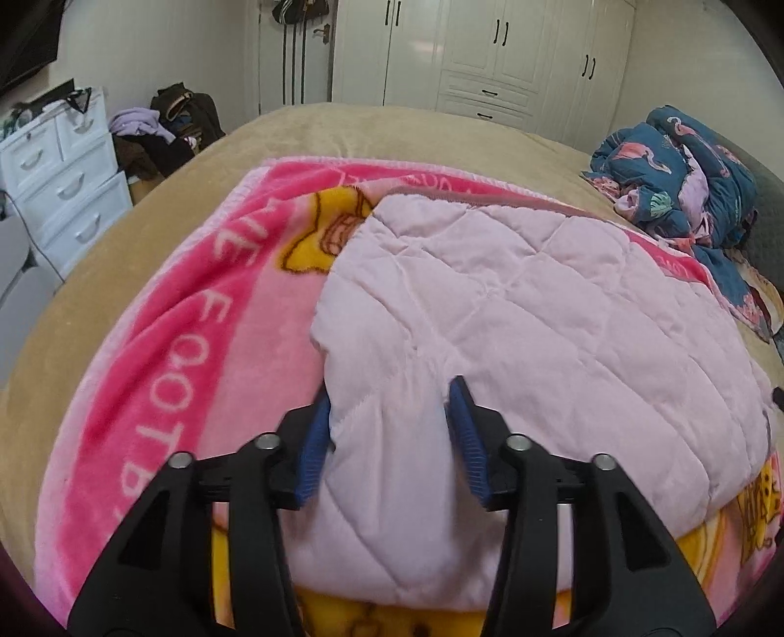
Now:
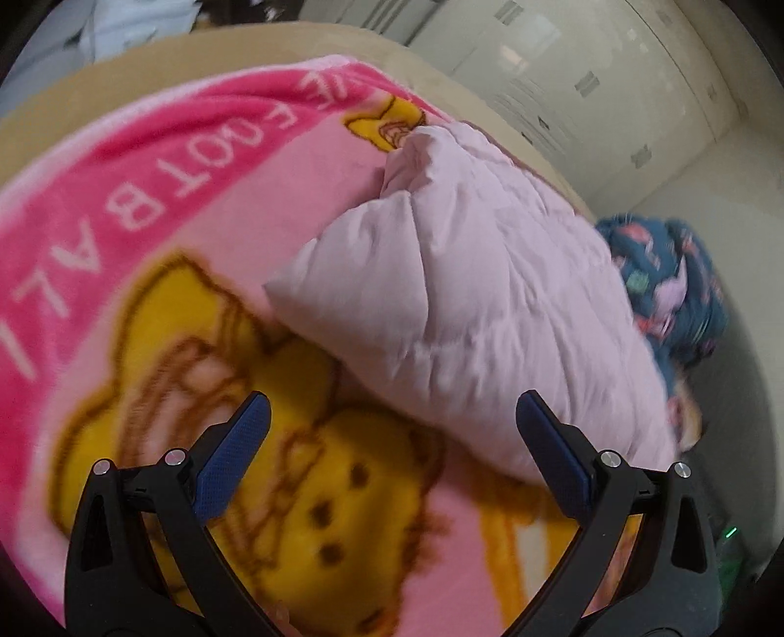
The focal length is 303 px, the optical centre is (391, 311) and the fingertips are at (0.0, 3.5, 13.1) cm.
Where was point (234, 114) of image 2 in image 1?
[173, 334]
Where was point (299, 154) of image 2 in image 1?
[249, 343]
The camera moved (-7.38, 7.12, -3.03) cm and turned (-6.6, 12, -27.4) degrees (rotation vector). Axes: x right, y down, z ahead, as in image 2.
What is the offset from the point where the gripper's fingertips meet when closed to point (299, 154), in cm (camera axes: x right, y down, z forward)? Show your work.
Match in image 1: (249, 343)
Lens distortion: large, but it mostly cancels out here
Corrected for the turn = (249, 343) rotated by (6.6, -12, 27.4) degrees = (173, 216)
Disparity in x = 173 - 299 = -126 px
Pixels from centre = 173 - 391 = -218 px
Depth = (focal length * move right - pixels from centre * move ahead) / disparity = (303 * (-7.38) - (-218) * (-3.03)) / (-126) = (-2236.14 - 660.54) / (-126) = -2896.68 / (-126) = 23.0 cm
Right of the camera ~ -8.1 cm
Down from the camera ~ -13.8 cm
From the fingertips = (right, down, depth) - fingertips = (-8.1, -13.8, 23.0) - (0.0, 3.5, 13.1) = (-8.1, -17.3, 9.9) cm
Between the fingers? no
